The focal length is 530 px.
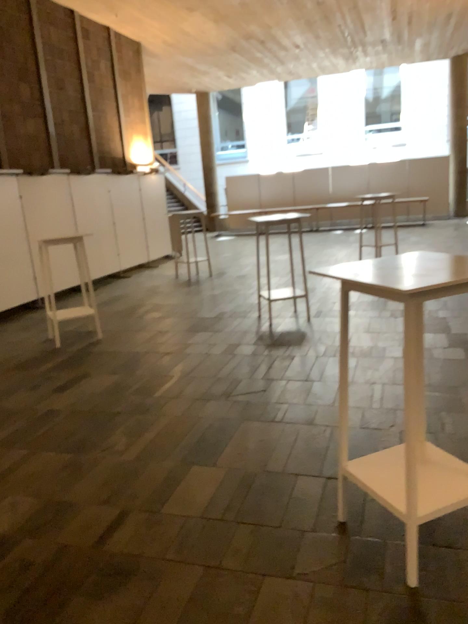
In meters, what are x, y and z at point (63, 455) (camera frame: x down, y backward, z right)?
(0.93, -3.26, -1.05)

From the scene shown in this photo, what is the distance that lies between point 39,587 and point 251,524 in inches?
36.9

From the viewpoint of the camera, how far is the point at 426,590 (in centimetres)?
200

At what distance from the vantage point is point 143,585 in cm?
212

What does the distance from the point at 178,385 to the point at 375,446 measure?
5.81ft

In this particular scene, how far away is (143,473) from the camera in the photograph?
2990 millimetres

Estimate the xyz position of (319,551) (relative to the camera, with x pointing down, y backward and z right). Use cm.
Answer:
(104, -223, 37)

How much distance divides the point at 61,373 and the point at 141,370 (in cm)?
73

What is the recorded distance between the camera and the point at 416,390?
224 centimetres

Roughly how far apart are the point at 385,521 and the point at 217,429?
4.47ft

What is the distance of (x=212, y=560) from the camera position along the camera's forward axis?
7.29 feet

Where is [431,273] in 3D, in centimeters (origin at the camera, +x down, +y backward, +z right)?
(-12, -191, 72)

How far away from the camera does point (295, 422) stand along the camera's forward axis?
3475 mm

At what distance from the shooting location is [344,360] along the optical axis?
2777mm

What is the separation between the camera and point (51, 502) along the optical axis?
2.77 metres

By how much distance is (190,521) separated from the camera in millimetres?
2498

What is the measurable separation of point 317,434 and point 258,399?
0.68 metres

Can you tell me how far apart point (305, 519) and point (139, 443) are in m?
1.29
